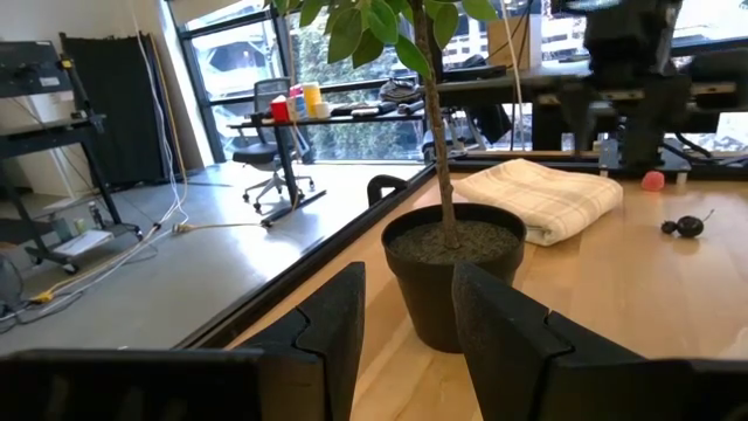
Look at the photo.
how much do we shift the wrist sideways to center the fingers on the leafy potted plant
(in cm) Reply in plain English. Approximately 5.0 centimeters to the right.
Does the black pot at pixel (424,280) lie left or right of the jaws? Reply in plain English. Confirmed: right.
